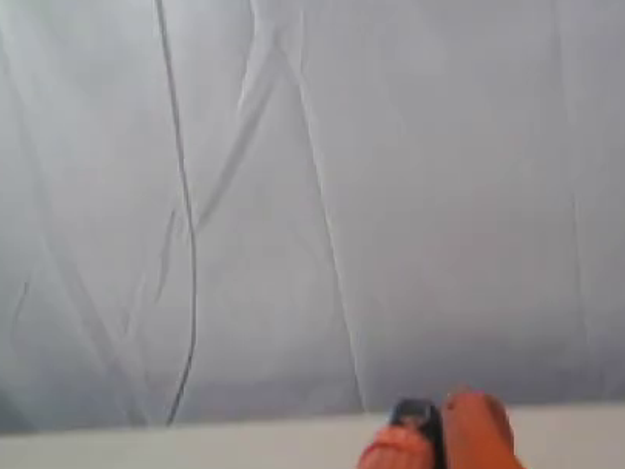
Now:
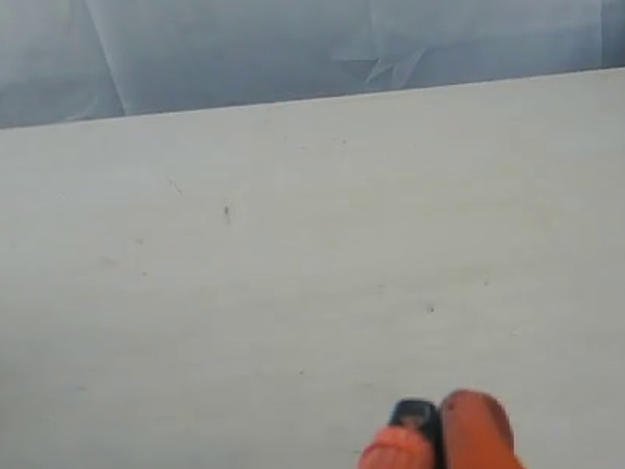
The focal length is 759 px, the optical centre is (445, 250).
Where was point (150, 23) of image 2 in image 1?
[393, 333]
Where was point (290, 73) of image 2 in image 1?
[509, 378]
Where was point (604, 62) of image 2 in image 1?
out of view
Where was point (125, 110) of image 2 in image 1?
[364, 408]
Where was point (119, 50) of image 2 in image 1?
[365, 354]
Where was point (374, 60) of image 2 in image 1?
[587, 370]
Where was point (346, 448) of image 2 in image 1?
out of view
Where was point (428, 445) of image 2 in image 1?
on the gripper
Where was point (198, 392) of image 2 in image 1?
out of view
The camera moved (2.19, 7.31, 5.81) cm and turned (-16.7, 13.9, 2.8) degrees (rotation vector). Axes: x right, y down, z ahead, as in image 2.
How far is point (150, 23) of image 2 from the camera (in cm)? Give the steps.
In image 1: (393, 333)
Lens distortion: small
Corrected for the turn = (393, 333) rotated by (16.7, -13.9, -2.8) degrees = (197, 115)
Disparity in y = 115 - 23 = 92 px
Pixels from centre = 115 - 250 = -135 px
Depth = (focal length × move down - pixels from centre × move ahead) / disparity = (759 × 7.31 - (-135) × 5.81) / 92 = (5548.29 - (-784.35)) / 92 = 6332.64 / 92 = 68.8 cm
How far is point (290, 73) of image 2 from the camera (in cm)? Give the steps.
In image 1: (509, 378)
Lens distortion: small
Corrected for the turn = (509, 378) rotated by (16.7, -13.9, -2.8) degrees = (323, 156)
Disparity in y = 156 - 73 = 83 px
Pixels from centre = 156 - 250 = -94 px
Depth = (focal length × move down - pixels from centre × move ahead) / disparity = (759 × 7.31 - (-94) × 5.81) / 83 = (5548.29 - (-546.14)) / 83 = 6094.43 / 83 = 73.4 cm
